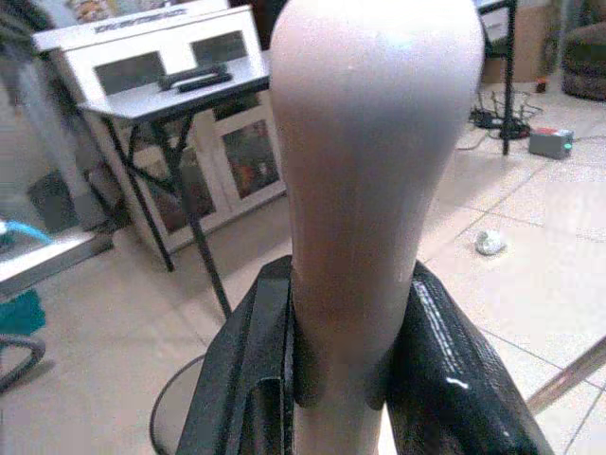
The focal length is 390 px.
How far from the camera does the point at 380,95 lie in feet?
0.17

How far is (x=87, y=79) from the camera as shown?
3.977ft

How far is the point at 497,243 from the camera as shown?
120.2 centimetres

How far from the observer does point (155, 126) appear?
32.92 inches

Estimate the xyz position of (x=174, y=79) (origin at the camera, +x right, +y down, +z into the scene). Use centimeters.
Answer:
(-35.2, -40.1, 103.7)

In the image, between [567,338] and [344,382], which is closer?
[344,382]

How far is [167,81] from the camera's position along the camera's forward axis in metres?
1.04

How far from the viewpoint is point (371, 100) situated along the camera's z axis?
0.05 metres

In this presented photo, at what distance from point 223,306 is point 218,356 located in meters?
1.05

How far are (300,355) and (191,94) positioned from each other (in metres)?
0.94

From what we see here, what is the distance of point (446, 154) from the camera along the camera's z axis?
6.1 cm

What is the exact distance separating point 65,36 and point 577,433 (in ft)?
5.42

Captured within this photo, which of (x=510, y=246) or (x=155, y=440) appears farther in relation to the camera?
(x=510, y=246)

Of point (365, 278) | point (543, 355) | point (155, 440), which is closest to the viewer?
point (365, 278)

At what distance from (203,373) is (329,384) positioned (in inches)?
0.90

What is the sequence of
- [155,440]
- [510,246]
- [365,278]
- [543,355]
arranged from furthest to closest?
1. [510,246]
2. [543,355]
3. [155,440]
4. [365,278]

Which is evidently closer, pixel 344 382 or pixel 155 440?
pixel 344 382

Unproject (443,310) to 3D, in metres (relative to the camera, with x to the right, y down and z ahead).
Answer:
(0.024, 0.015, 0.068)

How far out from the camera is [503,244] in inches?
47.50

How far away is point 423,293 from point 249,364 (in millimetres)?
34

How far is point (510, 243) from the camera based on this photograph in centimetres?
123.5

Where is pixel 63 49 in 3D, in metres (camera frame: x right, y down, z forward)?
(-0.727, -0.537, 1.155)

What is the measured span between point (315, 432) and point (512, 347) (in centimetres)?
102.6
